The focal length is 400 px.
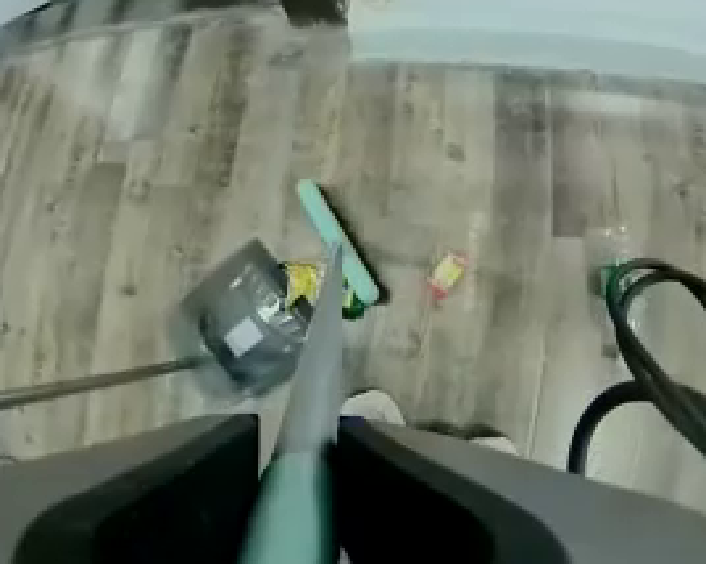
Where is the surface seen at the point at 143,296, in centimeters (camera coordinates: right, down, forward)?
(-45.7, 4.1, 80.9)

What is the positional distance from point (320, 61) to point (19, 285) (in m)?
0.981

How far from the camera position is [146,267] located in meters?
0.813

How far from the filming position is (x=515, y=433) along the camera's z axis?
27.17 inches

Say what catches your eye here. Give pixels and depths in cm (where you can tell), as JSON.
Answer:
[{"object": "dustpan", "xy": [246, 317], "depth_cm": 77.1}, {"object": "black hose", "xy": [696, 386]}]

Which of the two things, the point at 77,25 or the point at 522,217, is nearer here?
the point at 522,217

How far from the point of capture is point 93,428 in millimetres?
809

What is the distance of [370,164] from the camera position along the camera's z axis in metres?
0.756

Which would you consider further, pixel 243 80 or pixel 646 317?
pixel 243 80

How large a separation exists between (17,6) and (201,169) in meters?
1.380

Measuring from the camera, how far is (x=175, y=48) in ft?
2.779

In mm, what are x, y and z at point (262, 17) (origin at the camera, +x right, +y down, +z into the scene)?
(-207, -634, 815)

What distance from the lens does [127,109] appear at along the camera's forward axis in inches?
33.61

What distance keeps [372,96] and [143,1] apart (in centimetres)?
77.7

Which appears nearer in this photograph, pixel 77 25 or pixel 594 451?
pixel 594 451

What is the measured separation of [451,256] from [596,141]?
14.57 inches

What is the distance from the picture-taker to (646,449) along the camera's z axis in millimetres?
651

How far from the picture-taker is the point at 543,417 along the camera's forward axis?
0.685m
